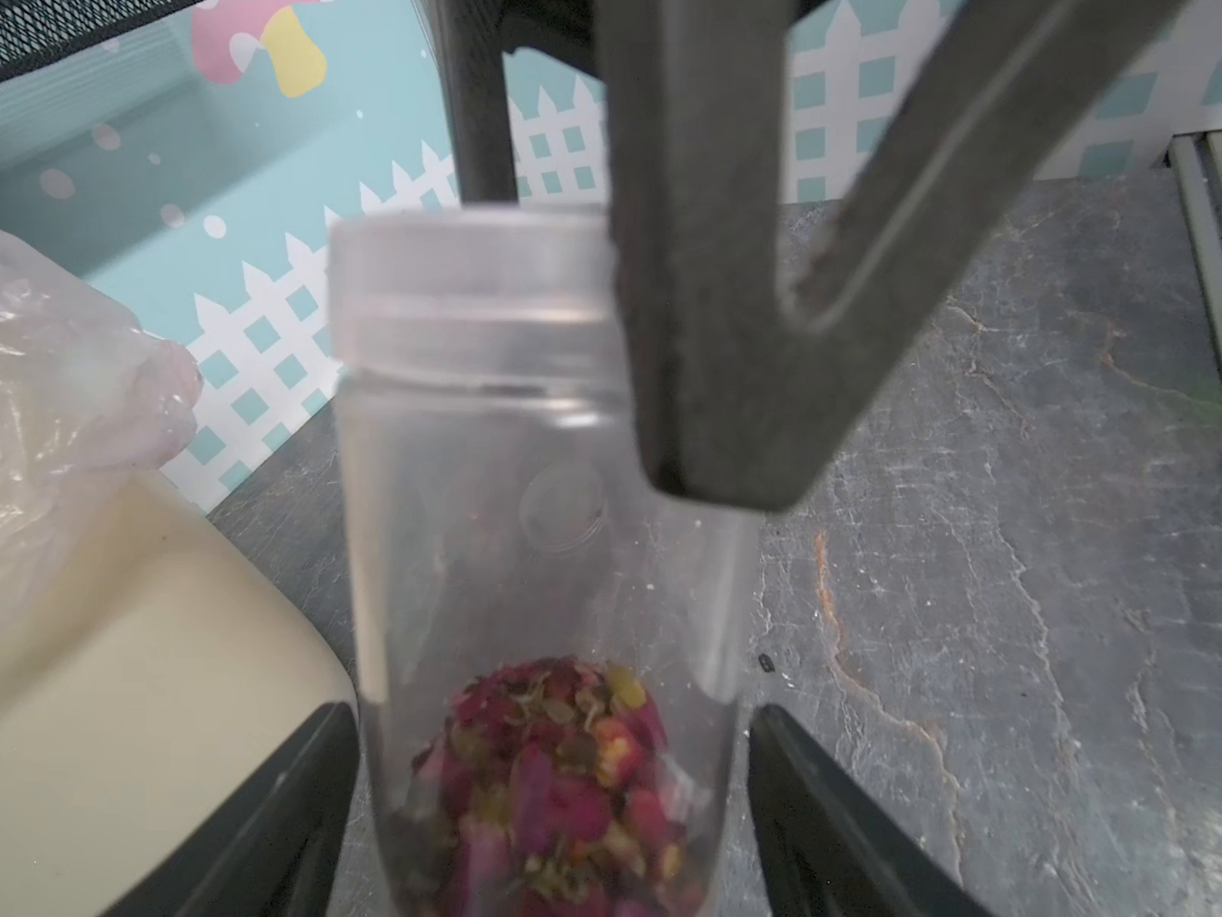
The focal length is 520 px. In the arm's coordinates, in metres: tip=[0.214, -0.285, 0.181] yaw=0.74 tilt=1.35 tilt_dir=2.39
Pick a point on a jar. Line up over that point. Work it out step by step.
Jar: at (552, 591)
Going straight down, the gripper lands at: (548, 733)
Gap right in the image ≈ 0.016 m
Gap up in the image ≈ -0.003 m
Image right, in the arm's axes = (cos(yaw), sin(yaw)) = (cos(0.74), sin(0.74)) = (0.738, 0.674)
Image up, in the arm's axes = (-sin(yaw), cos(yaw)) = (-0.674, 0.738)
Move = gap right × image right + gap up × image up = 0.016 × (0.738, 0.674) + (-0.003) × (-0.674, 0.738) = (0.014, 0.009) m
Goal = tip + move = (0.214, -0.285) + (0.014, 0.009) = (0.228, -0.276) m
Length of the move = √(0.014² + 0.009²) = 0.017 m
Lined up to begin with (within 0.02 m)? 0.017 < 0.02, so yes
